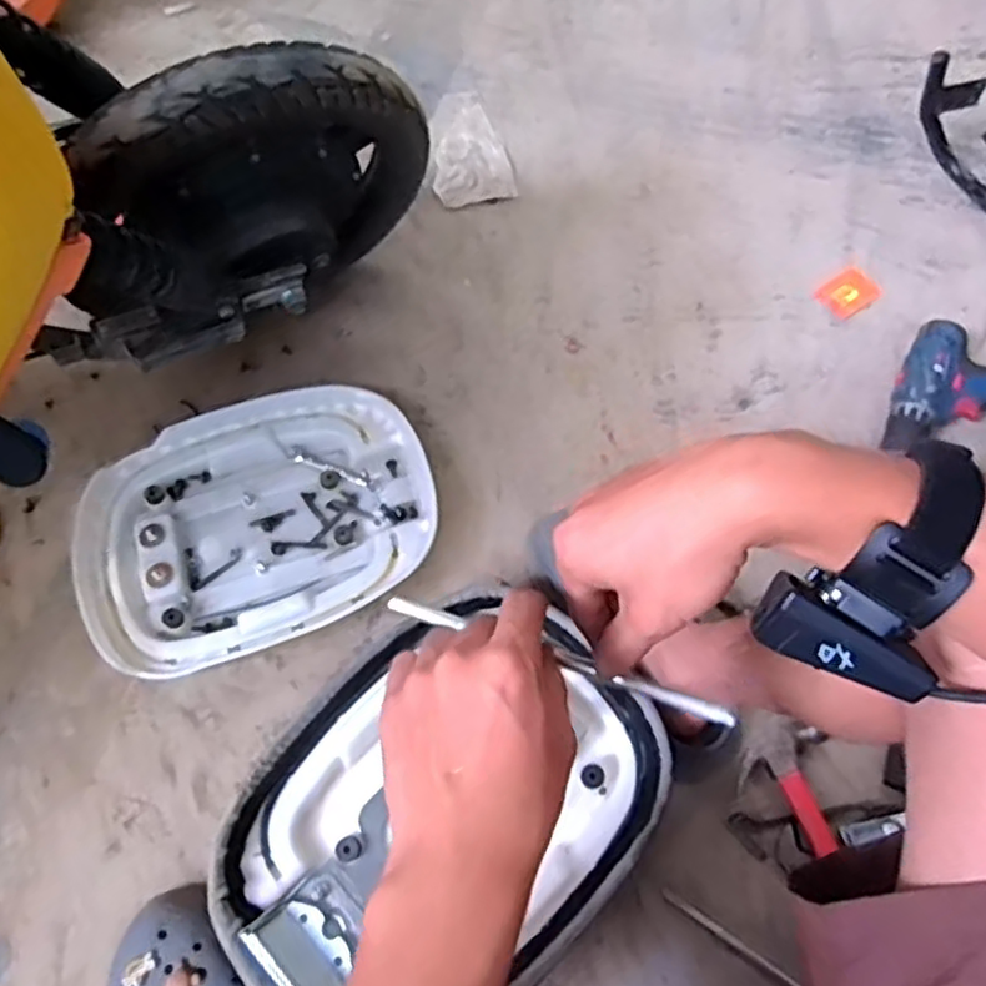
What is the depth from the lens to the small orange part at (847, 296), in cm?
93.3
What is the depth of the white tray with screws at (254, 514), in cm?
82.6
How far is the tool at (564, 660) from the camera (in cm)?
40.7
